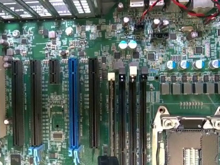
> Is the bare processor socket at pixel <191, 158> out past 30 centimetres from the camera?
nope
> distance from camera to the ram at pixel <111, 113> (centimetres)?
About 20.5 centimetres from the camera.
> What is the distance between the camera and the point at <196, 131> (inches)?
About 8.2 inches from the camera.
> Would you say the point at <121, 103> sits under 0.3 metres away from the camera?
yep
